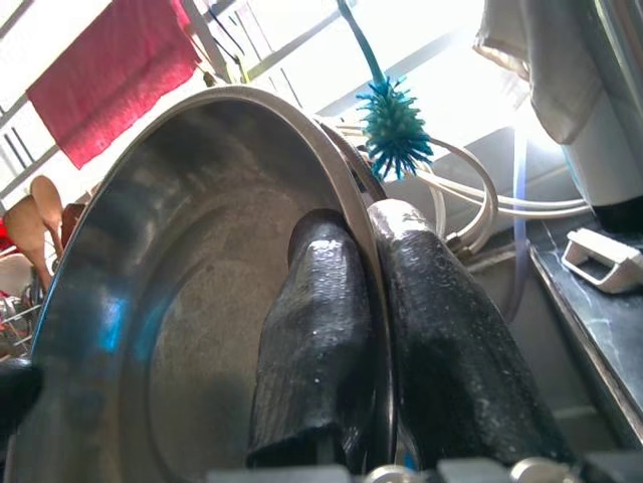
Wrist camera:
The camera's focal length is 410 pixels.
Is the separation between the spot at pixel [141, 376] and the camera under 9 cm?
Nope.
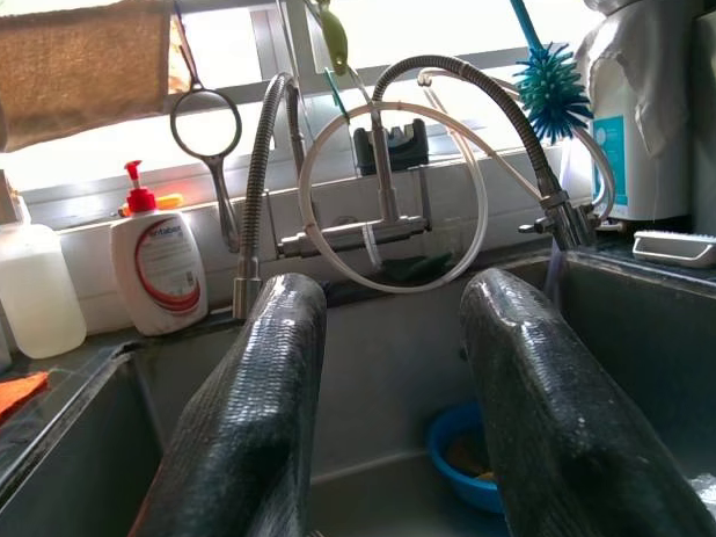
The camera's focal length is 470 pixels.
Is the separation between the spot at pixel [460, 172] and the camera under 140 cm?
Yep.
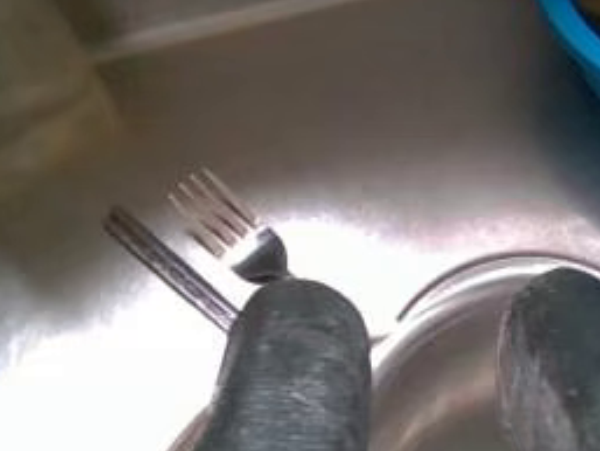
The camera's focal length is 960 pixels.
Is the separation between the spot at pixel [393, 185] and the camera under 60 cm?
Yep.
